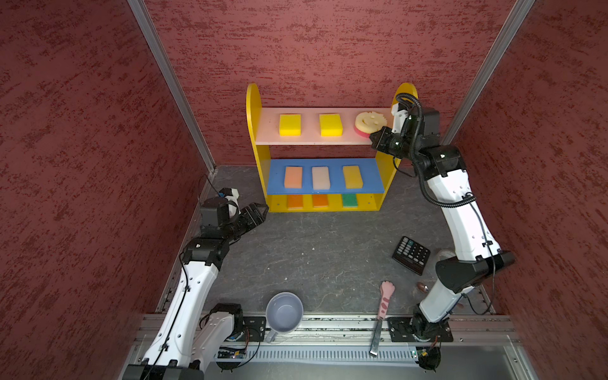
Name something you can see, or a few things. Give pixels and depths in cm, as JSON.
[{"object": "salmon orange sponge", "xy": [294, 175], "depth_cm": 97.2}, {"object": "grey blue mug", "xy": [285, 310], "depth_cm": 78.7}, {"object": "pink handled knife", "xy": [387, 289], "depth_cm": 81.5}, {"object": "black calculator", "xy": [412, 255], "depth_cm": 89.8}]
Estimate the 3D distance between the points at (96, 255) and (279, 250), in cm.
55.5
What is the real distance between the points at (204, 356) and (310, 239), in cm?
54.5
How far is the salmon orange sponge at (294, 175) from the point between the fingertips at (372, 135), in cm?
38.0
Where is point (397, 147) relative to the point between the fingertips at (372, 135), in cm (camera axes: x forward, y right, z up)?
-12.9, 3.1, -6.1
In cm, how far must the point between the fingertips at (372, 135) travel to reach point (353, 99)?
32.0
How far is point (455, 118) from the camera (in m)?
1.028
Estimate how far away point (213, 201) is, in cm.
57.5
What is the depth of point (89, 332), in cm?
58.1
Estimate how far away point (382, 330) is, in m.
0.747
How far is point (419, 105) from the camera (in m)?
0.484
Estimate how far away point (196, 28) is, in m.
0.775
